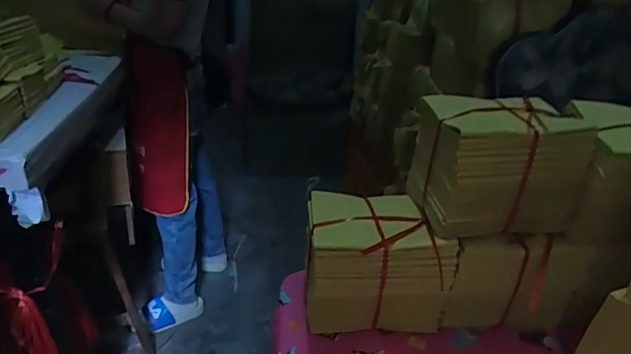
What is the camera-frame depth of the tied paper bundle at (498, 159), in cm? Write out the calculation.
Edges: (411, 163), (590, 163)
Physical span parallel to the image plane ≈ 21.1 cm
Span in the image = 590 - 411 = 179 px
Focal length ≈ 490 px
Distance = focal length · physical span / span in the image = 490 · 21.1 / 179 = 57.8 cm
